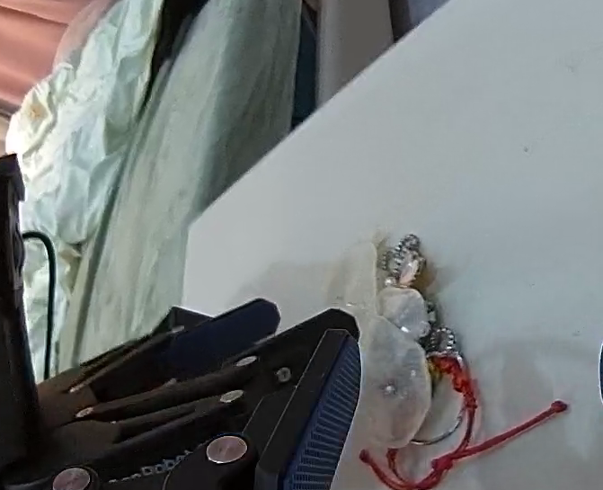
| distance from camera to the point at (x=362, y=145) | 31.3 cm |
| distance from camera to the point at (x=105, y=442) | 14.5 cm |
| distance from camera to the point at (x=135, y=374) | 22.8 cm |
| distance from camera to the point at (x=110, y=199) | 84.7 cm |
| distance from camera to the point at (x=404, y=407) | 22.7 cm |
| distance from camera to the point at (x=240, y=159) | 59.3 cm |
